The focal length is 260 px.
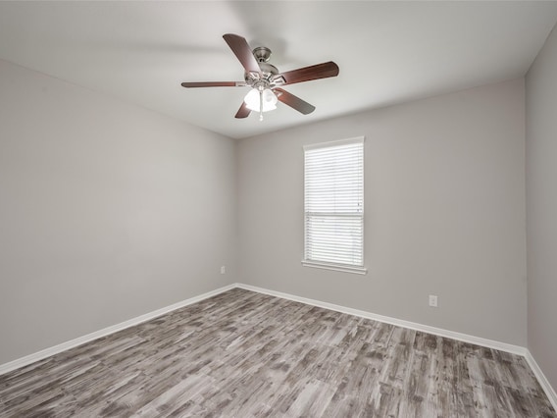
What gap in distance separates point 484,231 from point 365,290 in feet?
4.81

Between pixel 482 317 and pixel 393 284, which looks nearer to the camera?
pixel 482 317

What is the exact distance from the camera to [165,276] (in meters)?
3.48

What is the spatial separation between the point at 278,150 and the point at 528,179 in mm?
2969

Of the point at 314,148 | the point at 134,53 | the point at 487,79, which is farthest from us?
the point at 314,148

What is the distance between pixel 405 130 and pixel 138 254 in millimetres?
3599

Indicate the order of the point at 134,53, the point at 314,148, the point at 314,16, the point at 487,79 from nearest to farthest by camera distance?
the point at 314,16 < the point at 134,53 < the point at 487,79 < the point at 314,148

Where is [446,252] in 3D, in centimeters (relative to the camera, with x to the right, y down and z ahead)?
(185, 48, 292)

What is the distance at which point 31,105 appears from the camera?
7.61ft

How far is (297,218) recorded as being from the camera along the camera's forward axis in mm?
4021

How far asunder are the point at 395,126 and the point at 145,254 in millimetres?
3514

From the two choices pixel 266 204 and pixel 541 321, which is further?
pixel 266 204

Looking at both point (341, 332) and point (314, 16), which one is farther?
point (341, 332)

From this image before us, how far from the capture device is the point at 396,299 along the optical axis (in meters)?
3.21

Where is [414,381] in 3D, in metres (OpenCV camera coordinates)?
(1.10, 1.40, 2.14)

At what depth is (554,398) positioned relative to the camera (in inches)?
74.4

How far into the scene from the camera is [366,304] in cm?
342

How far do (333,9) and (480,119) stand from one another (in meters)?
2.06

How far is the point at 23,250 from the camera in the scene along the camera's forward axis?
2.25 metres

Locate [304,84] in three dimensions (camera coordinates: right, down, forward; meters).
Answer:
(0.26, -1.26, 2.65)

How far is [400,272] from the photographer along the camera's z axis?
319 centimetres

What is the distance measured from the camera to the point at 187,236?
3.81 meters

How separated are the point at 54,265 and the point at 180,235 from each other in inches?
58.2
